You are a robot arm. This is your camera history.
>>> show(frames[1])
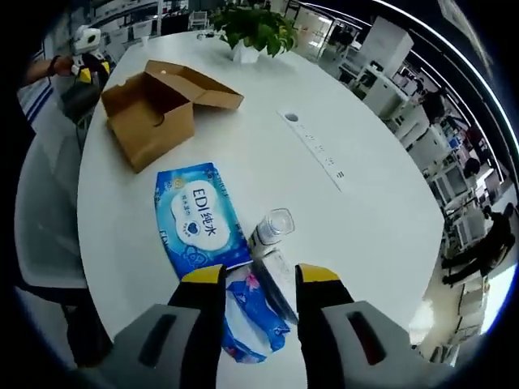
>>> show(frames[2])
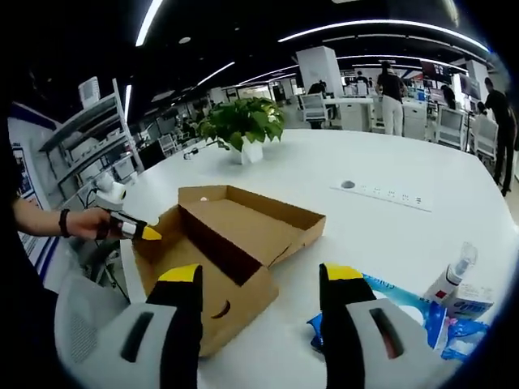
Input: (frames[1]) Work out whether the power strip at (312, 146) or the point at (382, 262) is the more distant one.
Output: The power strip at (312, 146)
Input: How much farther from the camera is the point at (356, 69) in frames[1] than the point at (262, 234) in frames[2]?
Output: 171.9 centimetres
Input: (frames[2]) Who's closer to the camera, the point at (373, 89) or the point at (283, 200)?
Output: The point at (283, 200)
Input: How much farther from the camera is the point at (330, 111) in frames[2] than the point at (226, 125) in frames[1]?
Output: 252.4 centimetres
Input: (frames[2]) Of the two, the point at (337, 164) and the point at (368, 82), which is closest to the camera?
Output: The point at (337, 164)
